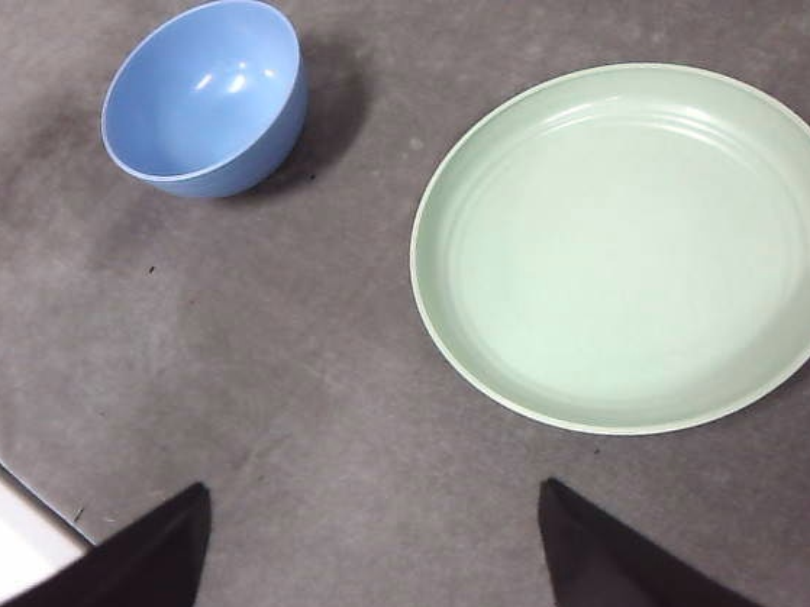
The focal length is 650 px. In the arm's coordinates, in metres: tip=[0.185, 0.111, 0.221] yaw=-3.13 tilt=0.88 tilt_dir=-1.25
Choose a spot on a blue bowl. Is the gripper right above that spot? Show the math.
Blue bowl: at (206, 97)
Spot straight below the gripper: (524, 596)
Error right in the picture ≈ -0.181 m
Error up in the picture ≈ 0.320 m
Picture right, in the arm's axes = (cos(yaw), sin(yaw)) = (cos(-3.13), sin(-3.13)) = (-1.000, -0.012)
Picture up, in the arm's axes = (-sin(yaw), cos(yaw)) = (0.012, -1.000)
Move = error right × picture right + error up × picture up = -0.181 × (-1.000, -0.012) + 0.320 × (0.012, -1.000) = (0.185, -0.318) m
Target = tip + move = (0.185, 0.111) + (0.185, -0.318) = (0.370, -0.207) m
Length of the move = √(0.185² + (-0.318)²) = 0.368 m
Lined up (within 0.02 m)? 0.368 ≥ 0.02, so no
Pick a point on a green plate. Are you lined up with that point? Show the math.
Green plate: at (622, 247)
Spot straight below the gripper: (524, 596)
Error right in the picture ≈ 0.066 m
Error up in the picture ≈ 0.167 m
Picture right, in the arm's axes = (cos(yaw), sin(yaw)) = (cos(-3.13), sin(-3.13)) = (-1.000, -0.012)
Picture up, in the arm's axes = (-sin(yaw), cos(yaw)) = (0.012, -1.000)
Move = error right × picture right + error up × picture up = 0.066 × (-1.000, -0.012) + 0.167 × (0.012, -1.000) = (-0.064, -0.168) m
Target = tip + move = (0.185, 0.111) + (-0.064, -0.168) = (0.121, -0.057) m
Length of the move = √((-0.064)² + (-0.168)²) = 0.180 m
Lined up (within 0.02 m)? 0.180 ≥ 0.02, so no
